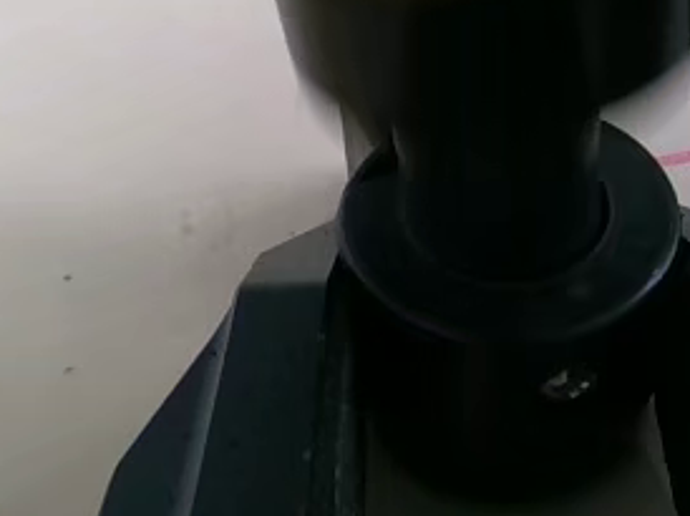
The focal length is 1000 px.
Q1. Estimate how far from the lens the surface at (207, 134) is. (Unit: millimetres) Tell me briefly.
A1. Seen from the camera, the surface at (207, 134) lies at a depth of 130 mm.

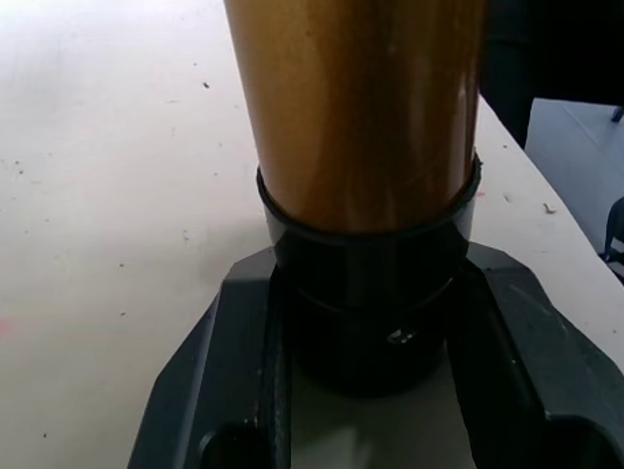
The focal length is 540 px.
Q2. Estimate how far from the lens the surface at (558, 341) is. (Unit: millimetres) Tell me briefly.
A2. Seen from the camera, the surface at (558, 341) lies at a depth of 65 mm.

